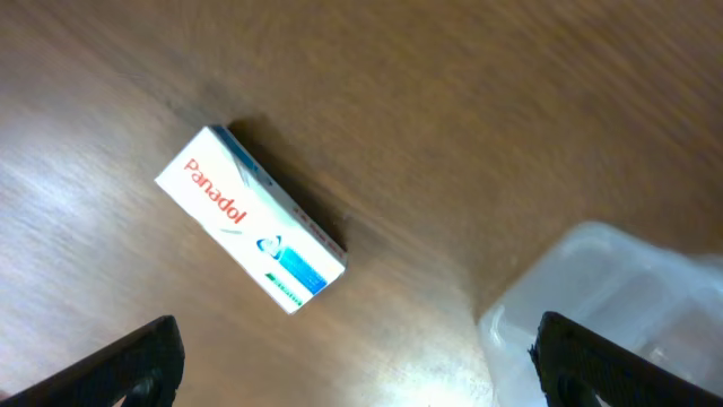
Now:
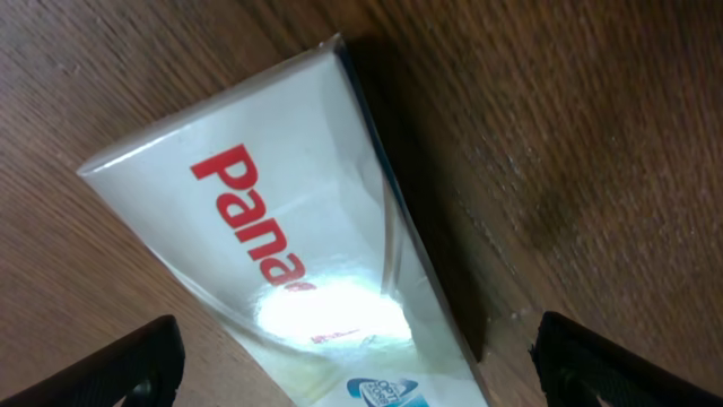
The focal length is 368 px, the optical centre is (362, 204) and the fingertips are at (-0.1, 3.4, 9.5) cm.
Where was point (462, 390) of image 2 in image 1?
[302, 236]
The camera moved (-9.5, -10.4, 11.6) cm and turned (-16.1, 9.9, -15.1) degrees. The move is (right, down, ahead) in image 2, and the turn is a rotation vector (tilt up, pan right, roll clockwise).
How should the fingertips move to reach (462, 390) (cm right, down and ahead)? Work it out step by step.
In image 1: (302, 236)
Lens distortion: small
Corrected for the turn = (302, 236) rotated by (16.1, -9.9, 15.1) degrees = (240, 105)
Parallax in y = 105 − 390 = -285 px
Pixels from centre = 105 − 204 = -99 px
Depth = (focal length × move down − pixels from centre × move ahead) ÷ parallax = (368 × (-10.4) − (-99) × 11.6) ÷ (-285) = (-3827.2 − (-1148.4)) ÷ (-285) = -2678.8 ÷ (-285) = 9.4 cm
Right of the camera = (x − centre x) × depth ÷ focal length = (462 − 362) × 9.4 ÷ 368 = 2.6 cm
Down from the camera = (y − centre y) × depth ÷ focal length = (390 − 204) × 9.4 ÷ 368 = 4.8 cm
Offset = (right, down, depth) − fingertips = (2.6, 4.8, 9.4) − (-0.1, 3.4, 9.5) = (2.7, 1.4, -0.1) cm
Between the fingers? maybe
